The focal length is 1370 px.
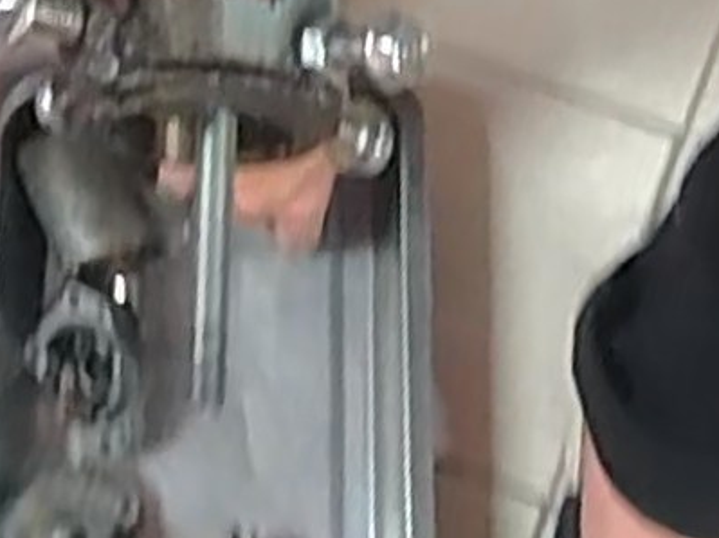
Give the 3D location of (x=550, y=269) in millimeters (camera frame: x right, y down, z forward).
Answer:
(95, 0, 686)

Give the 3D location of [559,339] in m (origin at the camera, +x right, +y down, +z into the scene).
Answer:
(0.098, 0.035, 0.672)

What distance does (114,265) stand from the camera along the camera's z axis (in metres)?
0.637

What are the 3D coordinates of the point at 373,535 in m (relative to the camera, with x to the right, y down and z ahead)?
(0.007, 0.125, 0.635)

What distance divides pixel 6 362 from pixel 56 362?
0.025 m

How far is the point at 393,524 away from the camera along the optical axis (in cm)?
62.2

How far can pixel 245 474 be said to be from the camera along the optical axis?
646 millimetres

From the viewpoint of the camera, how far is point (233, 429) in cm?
64.8

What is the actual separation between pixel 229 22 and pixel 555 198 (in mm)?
483

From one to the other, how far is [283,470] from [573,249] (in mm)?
182

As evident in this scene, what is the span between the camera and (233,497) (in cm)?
64.4

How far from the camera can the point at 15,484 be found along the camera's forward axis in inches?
24.75

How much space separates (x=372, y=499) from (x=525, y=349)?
0.107m

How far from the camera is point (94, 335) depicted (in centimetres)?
62.5

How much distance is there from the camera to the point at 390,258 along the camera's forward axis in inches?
26.14

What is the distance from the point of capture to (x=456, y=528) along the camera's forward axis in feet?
2.134

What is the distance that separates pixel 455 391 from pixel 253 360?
0.100m

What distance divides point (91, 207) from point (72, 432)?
0.114m
